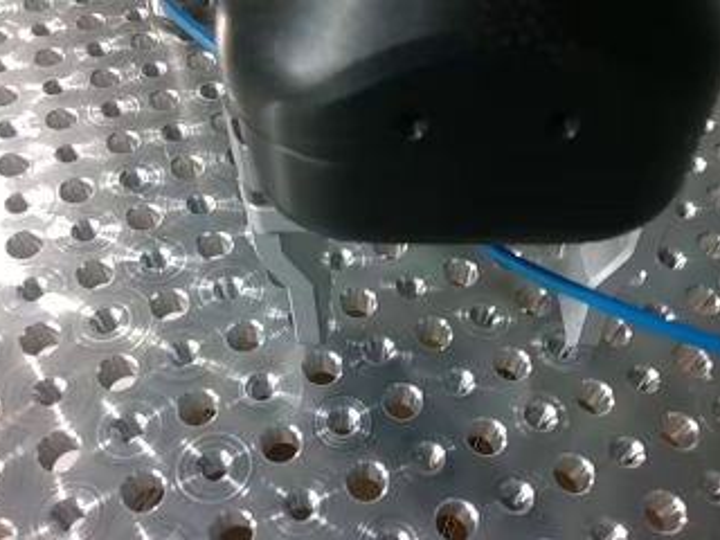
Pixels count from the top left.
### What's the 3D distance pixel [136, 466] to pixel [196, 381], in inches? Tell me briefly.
The Euclidean distance from pixel [136, 466] to pixel [196, 381] measures 0.9 in.

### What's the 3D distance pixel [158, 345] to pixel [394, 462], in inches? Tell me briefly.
The Euclidean distance from pixel [158, 345] to pixel [394, 462] measures 2.4 in.

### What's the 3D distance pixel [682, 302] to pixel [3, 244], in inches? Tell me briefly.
The Euclidean distance from pixel [682, 302] to pixel [3, 244] measures 6.8 in.

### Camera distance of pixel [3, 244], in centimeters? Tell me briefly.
Relative to the camera, pixel [3, 244] sits at a depth of 17.4 cm.

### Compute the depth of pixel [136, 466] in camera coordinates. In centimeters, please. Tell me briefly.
Pixel [136, 466] is at a depth of 14.3 cm.

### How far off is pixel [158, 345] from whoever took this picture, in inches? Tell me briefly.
Along the camera's viewing axis, pixel [158, 345] is 6.3 in out.

